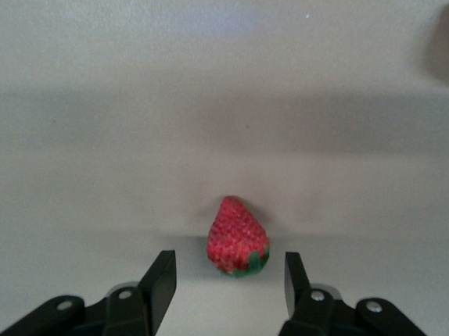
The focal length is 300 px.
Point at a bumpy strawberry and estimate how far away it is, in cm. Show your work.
Pixel: (238, 241)
Edges: (215, 218), (260, 270)
Size in pixels = √((260 − 215)² + (270 − 218)²) = 69 px
True size ≈ 3.4 cm
Depth = focal length × true size ÷ size in pixels = 300 × 3.4 ÷ 69 = 14.8 cm
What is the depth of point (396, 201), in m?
0.156
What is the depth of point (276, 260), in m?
0.170
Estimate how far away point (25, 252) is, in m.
0.177
